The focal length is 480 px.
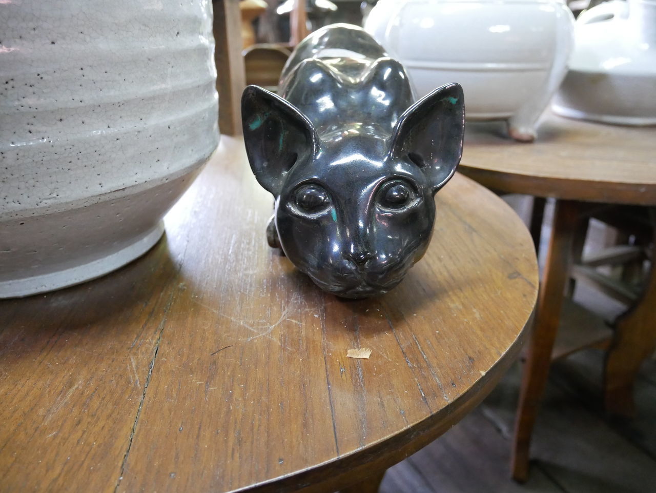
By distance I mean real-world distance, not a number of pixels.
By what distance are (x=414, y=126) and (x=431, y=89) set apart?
1.18 feet

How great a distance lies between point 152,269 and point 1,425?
18cm

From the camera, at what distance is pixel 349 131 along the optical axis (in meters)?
0.37

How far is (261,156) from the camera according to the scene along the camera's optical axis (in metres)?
0.38

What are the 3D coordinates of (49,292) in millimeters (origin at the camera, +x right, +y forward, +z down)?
(-232, 397, 38)

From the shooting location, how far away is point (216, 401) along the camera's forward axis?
0.95ft

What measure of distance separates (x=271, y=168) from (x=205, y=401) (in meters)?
0.19

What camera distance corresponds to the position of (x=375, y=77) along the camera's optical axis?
0.43 meters

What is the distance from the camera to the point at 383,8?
71 centimetres

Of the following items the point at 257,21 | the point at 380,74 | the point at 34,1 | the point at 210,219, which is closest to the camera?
the point at 34,1

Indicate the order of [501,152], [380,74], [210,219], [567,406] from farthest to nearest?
1. [567,406]
2. [501,152]
3. [210,219]
4. [380,74]

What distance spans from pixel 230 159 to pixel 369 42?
1.01 feet

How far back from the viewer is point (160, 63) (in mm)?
331

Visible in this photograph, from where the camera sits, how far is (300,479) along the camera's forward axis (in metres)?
0.25

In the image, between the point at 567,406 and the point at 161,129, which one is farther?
the point at 567,406

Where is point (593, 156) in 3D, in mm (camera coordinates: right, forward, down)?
(371, 667, -125)

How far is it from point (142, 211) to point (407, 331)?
0.75ft

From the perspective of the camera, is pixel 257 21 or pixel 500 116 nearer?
pixel 500 116

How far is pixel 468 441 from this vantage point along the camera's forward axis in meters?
0.97

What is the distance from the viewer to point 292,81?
46 centimetres

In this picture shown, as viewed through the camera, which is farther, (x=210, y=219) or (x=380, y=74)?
(x=210, y=219)

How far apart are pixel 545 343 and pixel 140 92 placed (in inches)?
27.9

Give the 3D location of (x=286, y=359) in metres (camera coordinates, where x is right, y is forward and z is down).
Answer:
(-0.03, 0.33, 0.08)
